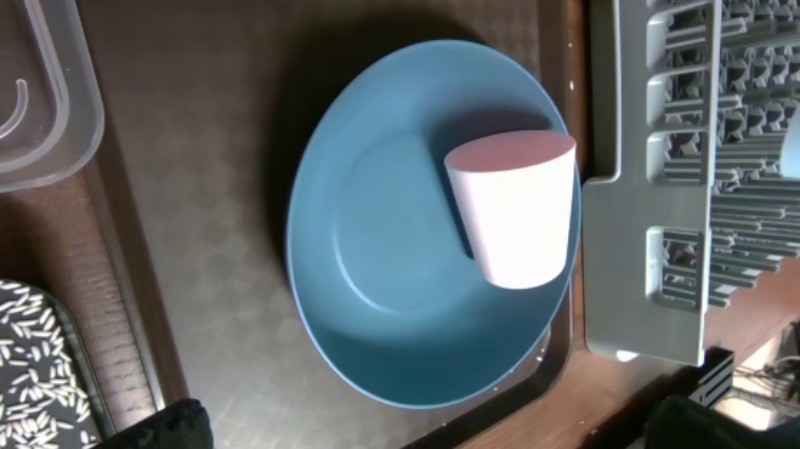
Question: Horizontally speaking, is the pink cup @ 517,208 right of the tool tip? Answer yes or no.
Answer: Yes.

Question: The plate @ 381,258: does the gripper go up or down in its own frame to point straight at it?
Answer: It's down.

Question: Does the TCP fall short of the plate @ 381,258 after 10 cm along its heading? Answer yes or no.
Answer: Yes.

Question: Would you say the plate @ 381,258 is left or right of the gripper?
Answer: From what I can see, left.

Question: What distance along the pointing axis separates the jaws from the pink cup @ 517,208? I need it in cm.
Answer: 17.3 cm from the fingertips.

